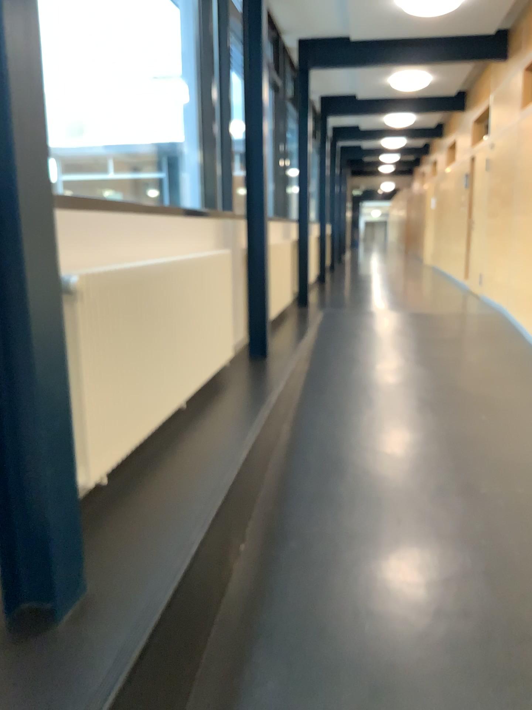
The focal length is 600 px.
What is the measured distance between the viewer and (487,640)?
2.07 m

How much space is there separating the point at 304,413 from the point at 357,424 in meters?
0.40

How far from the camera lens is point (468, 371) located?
4.86m

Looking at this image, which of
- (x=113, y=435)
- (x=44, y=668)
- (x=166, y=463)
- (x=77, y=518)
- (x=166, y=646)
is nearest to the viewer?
(x=44, y=668)

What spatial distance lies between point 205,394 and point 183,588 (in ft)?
5.97

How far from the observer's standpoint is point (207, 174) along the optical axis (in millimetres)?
4387

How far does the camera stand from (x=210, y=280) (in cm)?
376

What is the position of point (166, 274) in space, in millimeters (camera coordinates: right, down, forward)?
(-470, -346, 2861)

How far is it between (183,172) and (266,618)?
302cm

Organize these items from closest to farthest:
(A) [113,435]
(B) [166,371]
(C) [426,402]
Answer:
(A) [113,435]
(B) [166,371]
(C) [426,402]

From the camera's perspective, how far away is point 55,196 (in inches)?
60.5

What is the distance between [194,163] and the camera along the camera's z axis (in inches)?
167

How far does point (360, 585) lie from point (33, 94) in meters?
2.02

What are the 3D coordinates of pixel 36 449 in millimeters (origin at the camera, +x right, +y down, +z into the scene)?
(-564, 252, 1481)

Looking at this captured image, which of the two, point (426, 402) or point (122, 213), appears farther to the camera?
point (426, 402)

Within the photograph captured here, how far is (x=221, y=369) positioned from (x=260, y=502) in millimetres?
1419

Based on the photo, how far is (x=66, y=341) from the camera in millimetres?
1812

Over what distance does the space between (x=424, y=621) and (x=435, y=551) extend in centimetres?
44

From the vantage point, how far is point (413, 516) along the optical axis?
2.84m

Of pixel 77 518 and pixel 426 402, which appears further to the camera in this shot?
pixel 426 402

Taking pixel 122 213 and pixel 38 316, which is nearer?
pixel 38 316

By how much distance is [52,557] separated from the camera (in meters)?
1.56

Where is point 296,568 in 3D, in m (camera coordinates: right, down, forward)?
(0.13, 0.91, 2.47)
